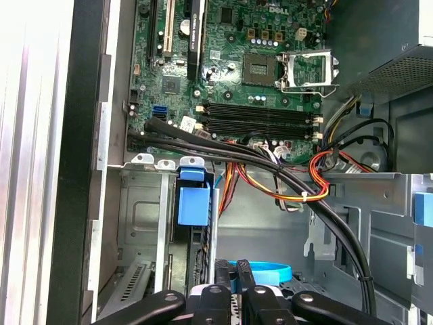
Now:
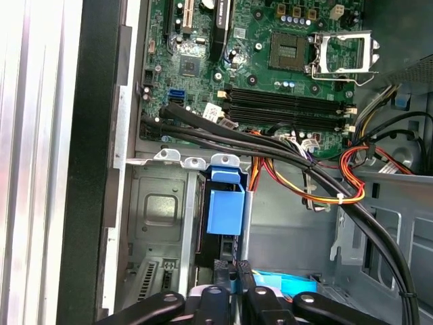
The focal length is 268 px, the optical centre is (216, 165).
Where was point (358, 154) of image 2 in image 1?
[329, 159]
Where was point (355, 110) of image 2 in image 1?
[321, 119]
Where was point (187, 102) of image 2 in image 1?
[169, 117]
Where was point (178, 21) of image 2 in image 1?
[159, 46]
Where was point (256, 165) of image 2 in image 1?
[230, 170]
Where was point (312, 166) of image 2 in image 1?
[280, 169]
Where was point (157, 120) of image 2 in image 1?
[142, 133]
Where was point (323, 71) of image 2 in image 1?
[291, 85]
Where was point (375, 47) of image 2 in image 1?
[334, 63]
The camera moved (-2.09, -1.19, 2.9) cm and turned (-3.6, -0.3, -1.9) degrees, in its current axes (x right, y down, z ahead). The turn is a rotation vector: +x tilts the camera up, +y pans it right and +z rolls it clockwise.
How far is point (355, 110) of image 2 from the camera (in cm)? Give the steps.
Same point in image 1: (321, 119)
Lens distortion: small
Without the rotation = (321, 119) rotated by (3.6, 0.3, 1.9) degrees = (326, 105)
Parallax in x = 326 − 355 = -29 px
Pixels from centre = 326 − 216 = 110 px
Depth = (focal length × move right − pixels from centre × move ahead) / parallax = (268 × (-2.09) − 110 × 2.9) / (-29) = (-560.12 − 319) / (-29) = -879.12 / (-29) = 30.3 cm
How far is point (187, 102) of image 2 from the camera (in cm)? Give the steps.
Same point in image 1: (169, 117)
Lens distortion: small
Without the rotation = (169, 117) rotated by (3.6, 0.3, 1.9) degrees = (172, 98)
Parallax in x = 172 − 187 = -15 px
Pixels from centre = 172 − 216 = -44 px
Depth = (focal length × move right − pixels from centre × move ahead) / parallax = (268 × (-2.09) − (-44) × 2.9) / (-15) = (-560.12 − (-127.6)) / (-15) = -432.52 / (-15) = 28.8 cm
